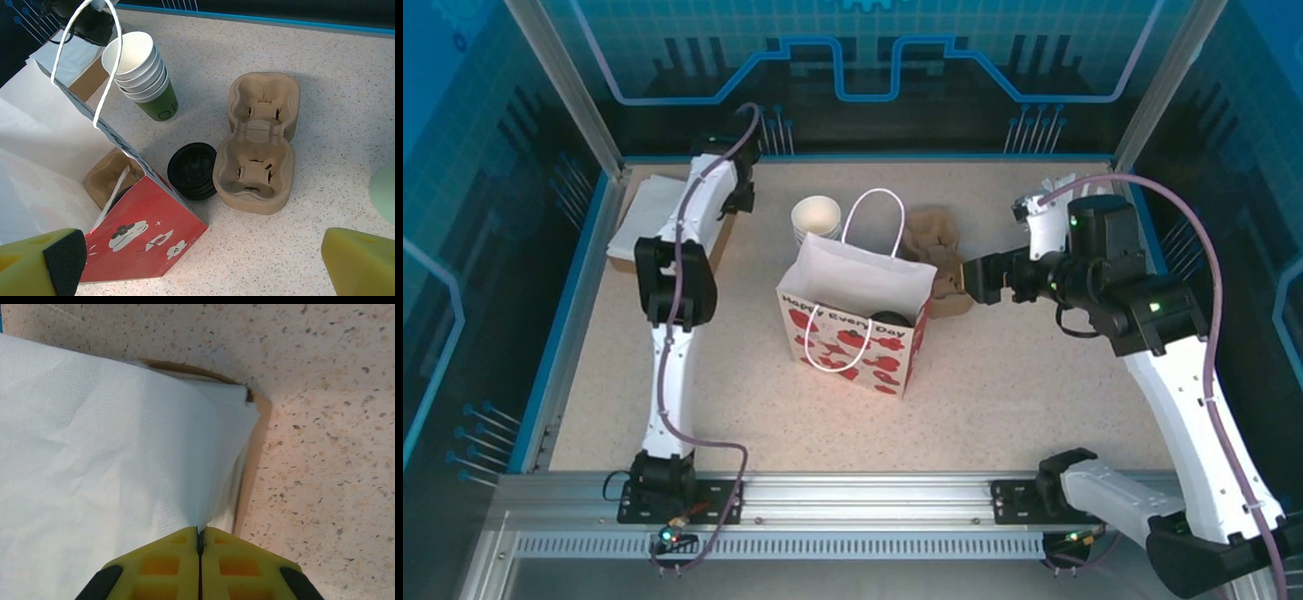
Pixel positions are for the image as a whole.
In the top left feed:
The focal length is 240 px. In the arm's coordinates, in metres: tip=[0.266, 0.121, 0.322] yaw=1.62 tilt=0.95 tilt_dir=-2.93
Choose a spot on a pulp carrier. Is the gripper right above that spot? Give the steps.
Pulp carrier: at (111, 175)
Where the gripper would land: (247, 263)
Gap right in the image ≈ -0.233 m
Gap up in the image ≈ 0.153 m
Image right, in the arm's axes = (cos(yaw), sin(yaw)) = (cos(1.62), sin(1.62)) = (-0.049, 0.999)
Image up, in the arm's axes = (-sin(yaw), cos(yaw)) = (-0.999, -0.049)
Move = gap right × image right + gap up × image up = -0.233 × (-0.049, 0.999) + 0.153 × (-0.999, -0.049) = (-0.141, -0.240) m
Goal = tip + move = (0.266, 0.121) + (-0.141, -0.240) = (0.125, -0.119) m
Length of the move = √((-0.141)² + (-0.240)²) = 0.278 m
Lined up (within 0.02 m)? 0.278 ≥ 0.02, so no
